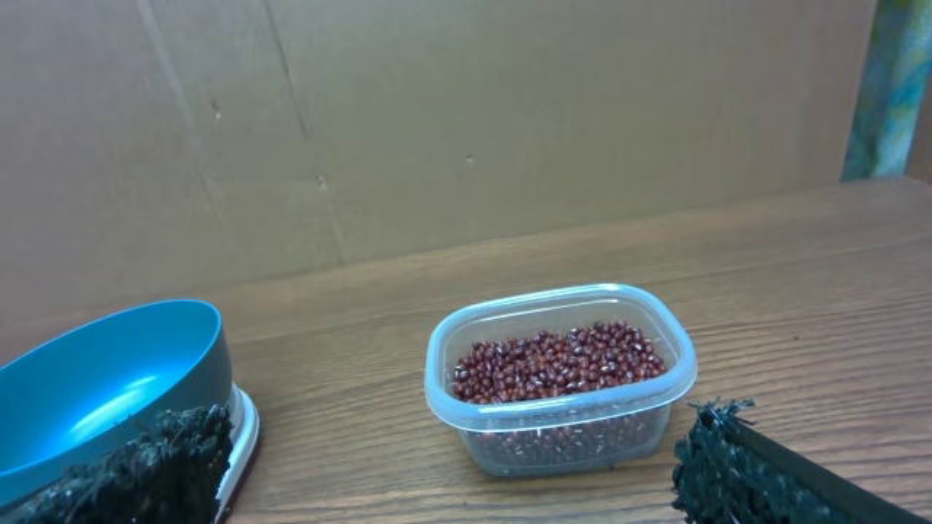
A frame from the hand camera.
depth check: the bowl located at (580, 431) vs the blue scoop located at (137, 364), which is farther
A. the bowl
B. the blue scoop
B.

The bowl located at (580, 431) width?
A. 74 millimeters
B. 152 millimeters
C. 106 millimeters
B.

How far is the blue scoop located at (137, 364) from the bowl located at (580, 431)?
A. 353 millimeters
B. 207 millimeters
A.

